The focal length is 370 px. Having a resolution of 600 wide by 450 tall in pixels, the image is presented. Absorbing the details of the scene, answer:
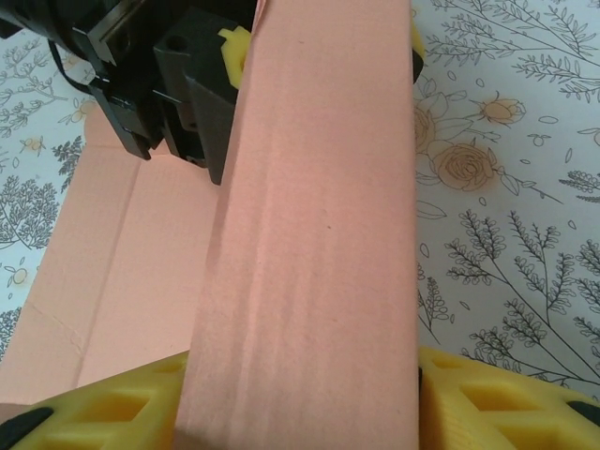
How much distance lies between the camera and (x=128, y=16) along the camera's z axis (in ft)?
0.364

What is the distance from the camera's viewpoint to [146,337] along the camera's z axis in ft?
0.573

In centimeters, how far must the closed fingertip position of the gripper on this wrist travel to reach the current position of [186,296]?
10.4

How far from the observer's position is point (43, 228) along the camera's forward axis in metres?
0.220

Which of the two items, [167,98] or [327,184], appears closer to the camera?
[327,184]

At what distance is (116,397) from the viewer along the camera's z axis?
0.226 ft

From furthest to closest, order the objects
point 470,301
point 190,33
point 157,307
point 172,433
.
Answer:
point 157,307, point 470,301, point 190,33, point 172,433

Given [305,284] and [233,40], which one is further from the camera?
[233,40]

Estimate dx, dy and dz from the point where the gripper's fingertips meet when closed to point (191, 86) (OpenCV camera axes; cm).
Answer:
(-3.2, -7.4, 0.8)

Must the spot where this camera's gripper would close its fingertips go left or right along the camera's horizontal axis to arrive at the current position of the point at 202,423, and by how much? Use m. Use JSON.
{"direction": "left", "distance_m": 0.018}

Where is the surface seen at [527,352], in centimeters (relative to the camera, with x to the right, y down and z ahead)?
(9.0, 5.1, 14.5)

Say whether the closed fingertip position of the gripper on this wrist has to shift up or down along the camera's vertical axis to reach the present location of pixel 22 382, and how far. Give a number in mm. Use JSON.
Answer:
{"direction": "down", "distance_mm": 42}

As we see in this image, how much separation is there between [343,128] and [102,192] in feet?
0.602

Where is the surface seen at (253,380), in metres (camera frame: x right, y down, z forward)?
(-0.008, 0.027, 0.063)

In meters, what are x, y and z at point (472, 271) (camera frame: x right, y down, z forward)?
(0.075, 0.021, 0.161)

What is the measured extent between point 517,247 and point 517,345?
42 millimetres

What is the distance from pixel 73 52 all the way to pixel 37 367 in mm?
149

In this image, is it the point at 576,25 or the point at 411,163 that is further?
the point at 576,25

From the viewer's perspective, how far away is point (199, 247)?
0.620 feet

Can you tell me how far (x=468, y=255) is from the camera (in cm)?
16.4

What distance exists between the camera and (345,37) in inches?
3.65

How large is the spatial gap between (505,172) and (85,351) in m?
0.223

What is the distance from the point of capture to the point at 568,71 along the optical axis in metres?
0.190

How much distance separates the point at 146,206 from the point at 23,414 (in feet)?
0.507

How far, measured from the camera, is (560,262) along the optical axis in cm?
15.5

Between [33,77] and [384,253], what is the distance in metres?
0.331

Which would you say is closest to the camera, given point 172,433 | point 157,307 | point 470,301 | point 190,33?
point 172,433
